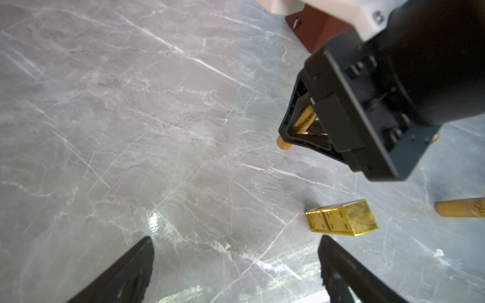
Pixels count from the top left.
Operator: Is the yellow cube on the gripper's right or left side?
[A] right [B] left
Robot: A
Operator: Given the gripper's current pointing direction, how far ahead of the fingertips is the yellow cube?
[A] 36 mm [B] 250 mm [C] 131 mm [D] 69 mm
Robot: A
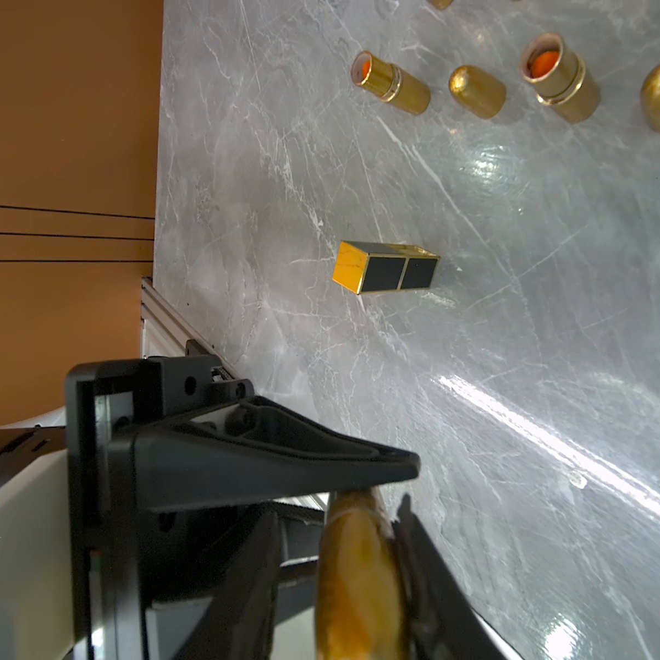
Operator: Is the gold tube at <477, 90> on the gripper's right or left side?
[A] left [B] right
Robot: B
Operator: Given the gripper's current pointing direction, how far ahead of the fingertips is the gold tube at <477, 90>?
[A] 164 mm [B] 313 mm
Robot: A
